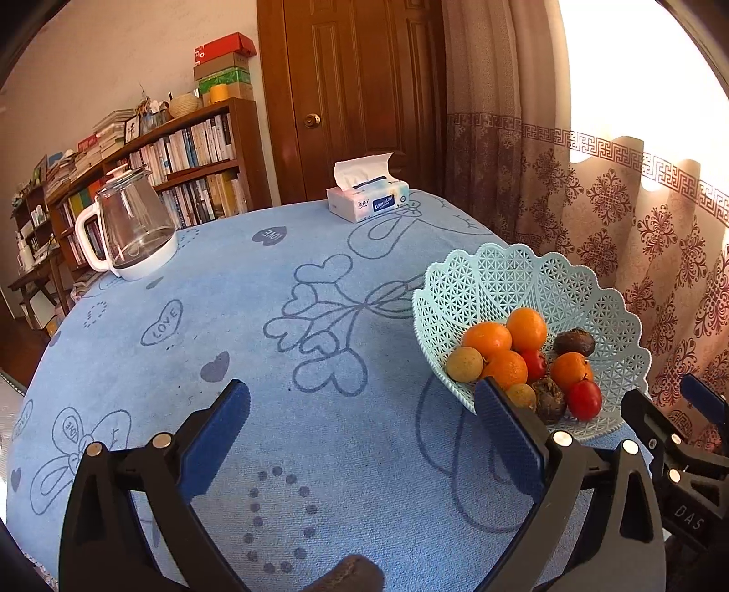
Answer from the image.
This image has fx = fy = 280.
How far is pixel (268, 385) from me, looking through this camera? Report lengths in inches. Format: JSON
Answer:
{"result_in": 8.6}
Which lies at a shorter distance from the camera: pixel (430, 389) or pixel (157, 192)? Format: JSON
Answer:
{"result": "pixel (430, 389)"}
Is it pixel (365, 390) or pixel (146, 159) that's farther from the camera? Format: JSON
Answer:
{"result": "pixel (146, 159)"}
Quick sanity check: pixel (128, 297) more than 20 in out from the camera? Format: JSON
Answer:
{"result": false}
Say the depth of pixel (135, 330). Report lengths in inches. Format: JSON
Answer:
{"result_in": 11.0}
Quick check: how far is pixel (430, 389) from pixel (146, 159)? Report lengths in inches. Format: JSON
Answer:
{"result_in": 58.6}
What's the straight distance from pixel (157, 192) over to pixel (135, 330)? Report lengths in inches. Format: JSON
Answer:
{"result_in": 45.1}
